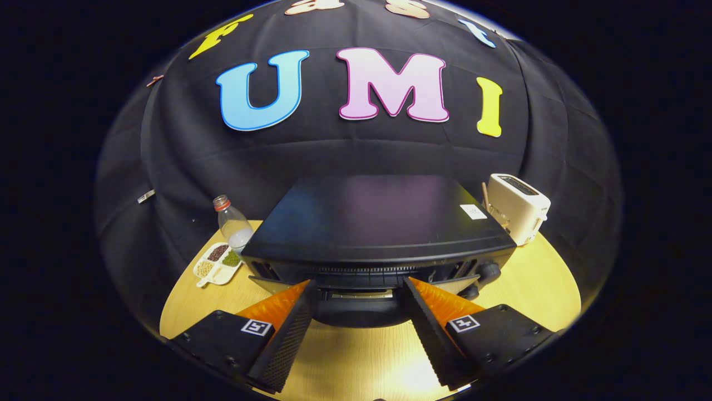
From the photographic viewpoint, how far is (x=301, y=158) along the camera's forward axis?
52.7 centimetres

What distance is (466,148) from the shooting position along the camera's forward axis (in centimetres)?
56.4

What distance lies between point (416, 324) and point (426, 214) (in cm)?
17.5

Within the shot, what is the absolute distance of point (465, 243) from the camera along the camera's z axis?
0.178m

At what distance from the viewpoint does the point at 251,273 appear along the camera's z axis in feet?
1.011

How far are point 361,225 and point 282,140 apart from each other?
1.457 ft

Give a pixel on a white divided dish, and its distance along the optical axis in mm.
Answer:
[217,263], 300 mm

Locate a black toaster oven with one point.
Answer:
[378,223]

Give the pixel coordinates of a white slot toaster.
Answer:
[518,206]

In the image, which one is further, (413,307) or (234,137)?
(234,137)

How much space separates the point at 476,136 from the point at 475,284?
622mm

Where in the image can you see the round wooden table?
[544, 278]

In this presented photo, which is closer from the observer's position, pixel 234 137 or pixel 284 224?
pixel 284 224

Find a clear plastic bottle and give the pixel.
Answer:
[232, 225]

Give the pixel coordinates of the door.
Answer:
[356, 317]

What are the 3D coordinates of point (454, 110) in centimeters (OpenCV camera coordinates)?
(33.0, -37.4, 48.4)

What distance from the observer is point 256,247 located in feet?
0.577

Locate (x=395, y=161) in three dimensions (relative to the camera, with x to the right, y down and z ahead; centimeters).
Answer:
(11.3, -15.5, 56.7)

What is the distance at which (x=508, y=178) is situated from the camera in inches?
16.62

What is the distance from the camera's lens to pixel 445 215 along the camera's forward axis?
233mm

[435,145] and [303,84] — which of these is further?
[435,145]

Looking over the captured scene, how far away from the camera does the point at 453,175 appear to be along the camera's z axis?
0.616 m

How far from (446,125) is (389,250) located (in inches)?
22.19
